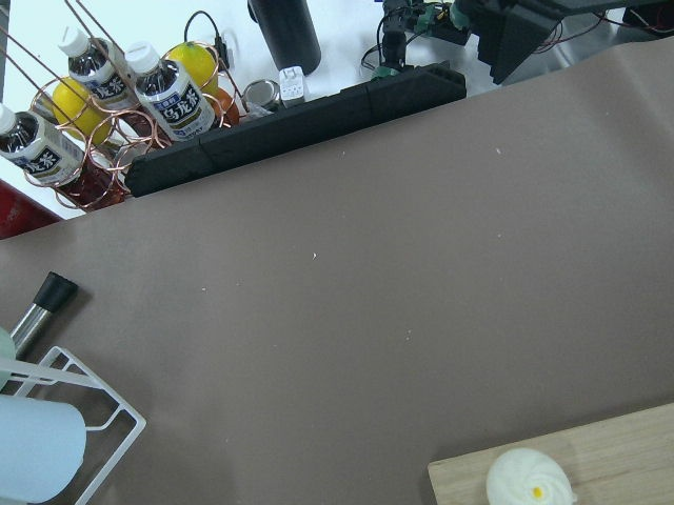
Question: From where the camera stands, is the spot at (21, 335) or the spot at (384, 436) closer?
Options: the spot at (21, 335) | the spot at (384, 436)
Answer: the spot at (384, 436)

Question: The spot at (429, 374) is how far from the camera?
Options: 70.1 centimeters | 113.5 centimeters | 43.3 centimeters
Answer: 43.3 centimeters

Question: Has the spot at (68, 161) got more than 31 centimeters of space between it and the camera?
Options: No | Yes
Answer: Yes

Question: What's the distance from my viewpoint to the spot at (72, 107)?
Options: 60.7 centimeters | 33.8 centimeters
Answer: 60.7 centimeters

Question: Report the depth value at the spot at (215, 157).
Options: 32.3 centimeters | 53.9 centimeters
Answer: 53.9 centimeters

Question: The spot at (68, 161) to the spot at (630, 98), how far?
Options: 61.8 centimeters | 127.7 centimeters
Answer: 61.8 centimeters

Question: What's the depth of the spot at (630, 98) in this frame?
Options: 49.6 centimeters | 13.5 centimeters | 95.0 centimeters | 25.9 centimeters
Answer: 49.6 centimeters

